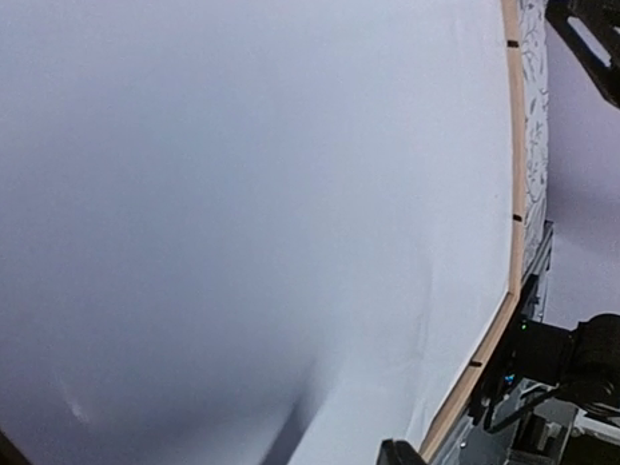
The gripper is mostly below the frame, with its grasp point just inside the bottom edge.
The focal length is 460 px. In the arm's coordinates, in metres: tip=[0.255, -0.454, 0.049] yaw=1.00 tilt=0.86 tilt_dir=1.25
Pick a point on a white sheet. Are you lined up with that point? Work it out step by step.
White sheet: at (186, 163)
Spot straight below the gripper: (200, 408)
Error right in the picture: about 0.004 m
Error up in the picture: about 0.063 m
Picture right, in the arm's axes = (cos(yaw), sin(yaw)) = (cos(1.00), sin(1.00)) = (0.540, 0.841)
Picture up, in the arm's axes = (-sin(yaw), cos(yaw)) = (-0.841, 0.540)
Move = error right * picture right + error up * picture up = 0.004 * (0.540, 0.841) + 0.063 * (-0.841, 0.540) = (-0.051, 0.037) m
Goal = tip + move = (0.255, -0.454) + (-0.051, 0.037) = (0.204, -0.417) m
Distance to move = sqrt((-0.051)^2 + 0.037^2) = 0.063 m
Lined up (within 0.02 m)? 0.063 >= 0.02, so no
